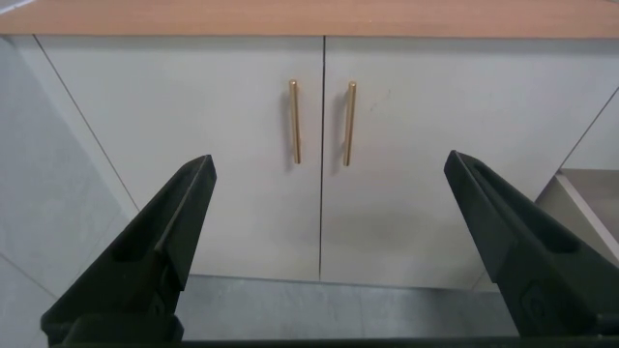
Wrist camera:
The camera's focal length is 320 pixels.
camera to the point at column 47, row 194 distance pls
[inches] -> 19 in
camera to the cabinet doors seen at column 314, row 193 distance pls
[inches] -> 22 in
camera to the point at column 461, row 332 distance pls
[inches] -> 32 in
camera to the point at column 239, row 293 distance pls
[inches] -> 36 in
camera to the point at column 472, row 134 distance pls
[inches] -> 18 in
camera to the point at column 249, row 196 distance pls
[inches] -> 23 in
